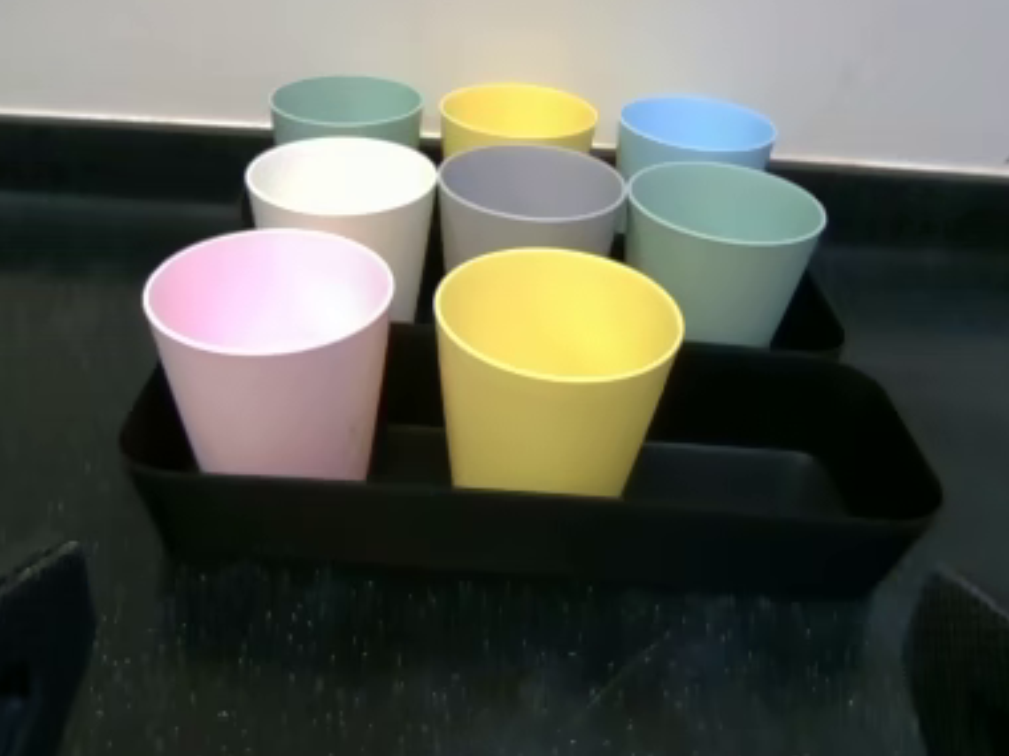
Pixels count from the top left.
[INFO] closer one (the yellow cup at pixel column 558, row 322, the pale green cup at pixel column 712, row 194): The yellow cup
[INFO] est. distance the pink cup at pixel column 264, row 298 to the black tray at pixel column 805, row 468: 0.22 m
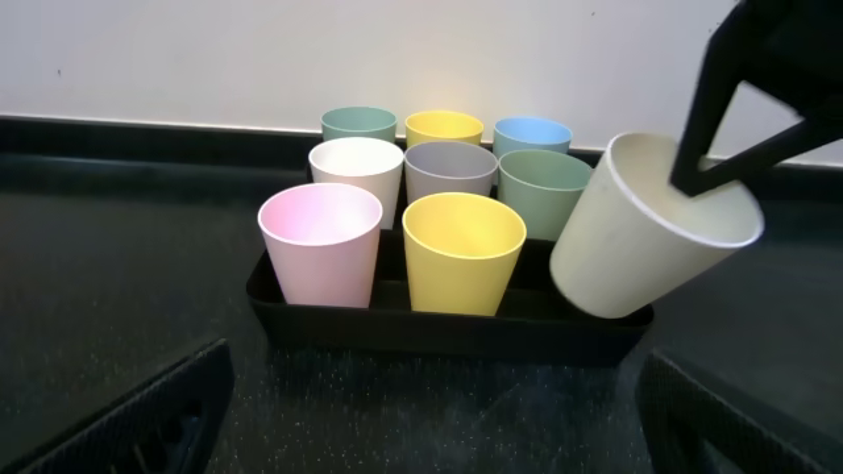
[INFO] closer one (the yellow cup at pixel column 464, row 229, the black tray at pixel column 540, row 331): The black tray
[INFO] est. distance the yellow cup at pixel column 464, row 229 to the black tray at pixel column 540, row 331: 0.09 m
